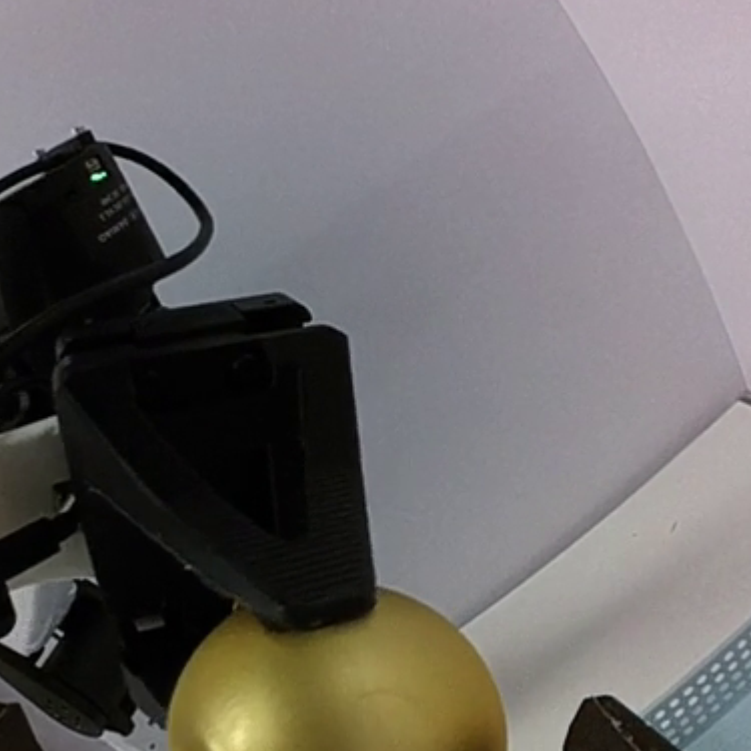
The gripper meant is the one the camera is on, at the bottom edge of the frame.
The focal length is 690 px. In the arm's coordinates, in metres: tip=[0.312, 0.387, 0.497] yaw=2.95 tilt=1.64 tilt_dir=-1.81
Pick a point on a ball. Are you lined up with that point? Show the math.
Ball: pixel (341, 735)
Where the gripper would land, going straight down: (301, 746)
Gap right in the image ≈ 0.011 m
Gap up in the image ≈ -0.008 m
Image right, in the arm's axes = (cos(yaw), sin(yaw)) = (cos(2.95), sin(2.95)) = (-0.982, 0.190)
Image up, in the arm's axes = (-sin(yaw), cos(yaw)) = (-0.190, -0.982)
Move = gap right * image right + gap up * image up = 0.011 * (-0.982, 0.190) + (-0.008) * (-0.190, -0.982) = (-0.009, 0.010) m
New position = tip + move = (0.312, 0.387) + (-0.009, 0.010) = (0.303, 0.397) m
Length of the move = sqrt((-0.009)^2 + 0.010^2) = 0.013 m
Lined up (within 0.02 m)? 0.013 < 0.02, so yes
